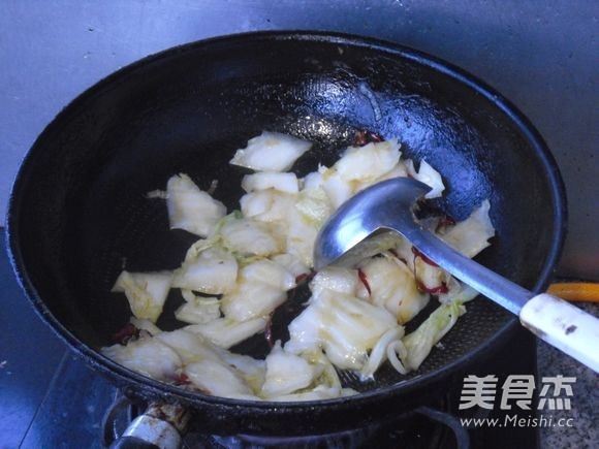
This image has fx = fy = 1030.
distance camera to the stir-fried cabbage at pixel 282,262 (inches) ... 24
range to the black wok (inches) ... 27
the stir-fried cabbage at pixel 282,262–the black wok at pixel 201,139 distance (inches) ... 4
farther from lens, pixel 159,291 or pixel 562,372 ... pixel 562,372
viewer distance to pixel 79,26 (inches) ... 27
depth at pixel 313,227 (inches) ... 25
